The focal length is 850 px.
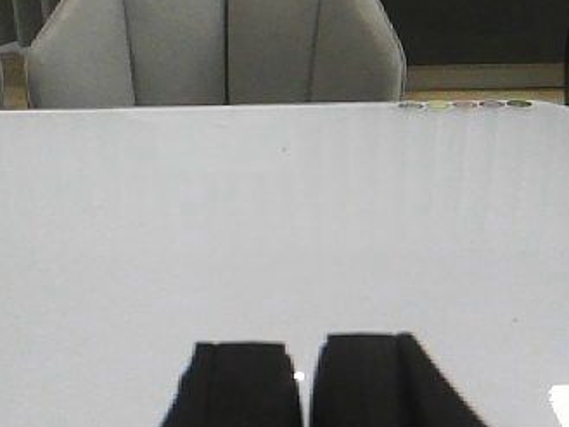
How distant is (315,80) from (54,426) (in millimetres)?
750

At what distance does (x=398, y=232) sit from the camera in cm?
61.0

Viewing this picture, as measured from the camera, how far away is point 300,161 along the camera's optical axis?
736mm

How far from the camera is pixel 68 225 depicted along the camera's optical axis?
629mm

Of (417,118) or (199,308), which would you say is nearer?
(199,308)

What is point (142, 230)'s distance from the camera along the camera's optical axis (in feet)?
2.029

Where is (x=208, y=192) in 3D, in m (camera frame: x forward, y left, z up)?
(0.678, 0.061, 0.017)

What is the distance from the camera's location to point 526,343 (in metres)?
0.483

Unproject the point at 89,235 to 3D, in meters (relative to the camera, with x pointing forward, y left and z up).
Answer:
(0.611, 0.140, -0.016)

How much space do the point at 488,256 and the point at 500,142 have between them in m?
0.224

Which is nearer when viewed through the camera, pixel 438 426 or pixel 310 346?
pixel 438 426

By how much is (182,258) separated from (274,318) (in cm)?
10.0

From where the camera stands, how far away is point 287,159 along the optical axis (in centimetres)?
74.1

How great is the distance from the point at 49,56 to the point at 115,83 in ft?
0.309

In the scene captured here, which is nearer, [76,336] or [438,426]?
[438,426]

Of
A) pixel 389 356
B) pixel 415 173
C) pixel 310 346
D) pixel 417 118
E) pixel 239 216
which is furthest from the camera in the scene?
pixel 417 118

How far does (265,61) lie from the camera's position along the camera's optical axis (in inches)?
44.60

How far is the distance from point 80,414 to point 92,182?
0.301m

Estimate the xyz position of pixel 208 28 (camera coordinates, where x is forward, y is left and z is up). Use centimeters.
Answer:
(114.3, 10.3, 25.1)

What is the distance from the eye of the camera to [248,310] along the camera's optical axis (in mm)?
519

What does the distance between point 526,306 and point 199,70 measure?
28.60 inches

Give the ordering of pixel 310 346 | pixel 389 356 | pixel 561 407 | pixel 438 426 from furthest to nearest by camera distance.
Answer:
pixel 310 346, pixel 561 407, pixel 389 356, pixel 438 426

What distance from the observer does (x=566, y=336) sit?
1.605 ft
